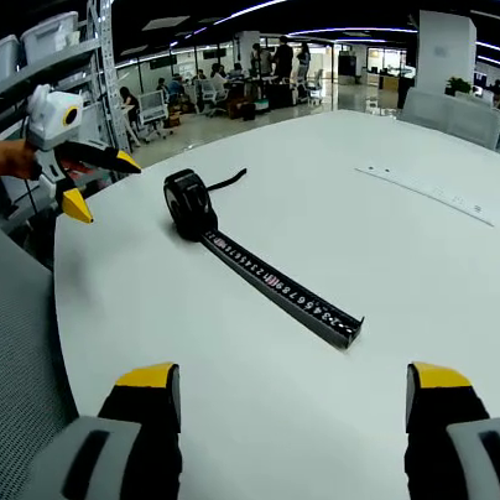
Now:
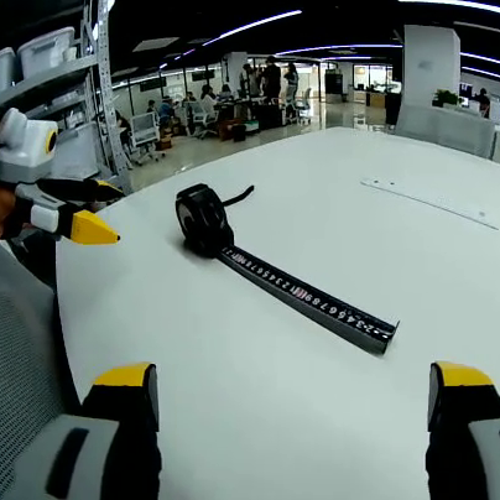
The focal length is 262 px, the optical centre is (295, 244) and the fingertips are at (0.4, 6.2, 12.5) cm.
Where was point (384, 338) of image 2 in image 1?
[348, 333]
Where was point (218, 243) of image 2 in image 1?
[202, 227]
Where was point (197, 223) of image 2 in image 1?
[182, 207]
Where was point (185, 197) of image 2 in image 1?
[171, 182]
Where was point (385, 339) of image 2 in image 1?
[348, 334]
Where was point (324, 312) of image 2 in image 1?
[293, 301]
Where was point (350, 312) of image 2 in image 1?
[318, 303]
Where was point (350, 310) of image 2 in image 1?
[318, 301]
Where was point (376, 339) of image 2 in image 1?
[339, 333]
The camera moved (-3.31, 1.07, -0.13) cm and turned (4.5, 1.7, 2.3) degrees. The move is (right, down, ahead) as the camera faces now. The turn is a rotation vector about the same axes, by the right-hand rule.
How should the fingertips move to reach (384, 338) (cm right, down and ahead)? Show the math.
In image 1: (348, 333)
Lens distortion: too large to triangulate
Estimated depth ≈ 20.6 cm
Right of the camera ≈ 7.7 cm
Down from the camera ≈ 8.1 cm
Offset = (right, down, depth) − fingertips = (7.7, 8.1, 20.6) − (0.4, 6.2, 12.5) = (7.3, 1.9, 8.1) cm
Would closing now pinch that exact spot? no
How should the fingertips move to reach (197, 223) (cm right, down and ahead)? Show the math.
In image 1: (182, 207)
Lens distortion: too large to triangulate
Estimated depth ≈ 31.6 cm
Right of the camera ≈ -12.4 cm
Down from the camera ≈ -2.6 cm
Offset = (right, down, depth) − fingertips = (-12.4, -2.6, 31.6) − (0.4, 6.2, 12.5) = (-12.8, -8.8, 19.1) cm
Would closing now pinch that exact spot? no
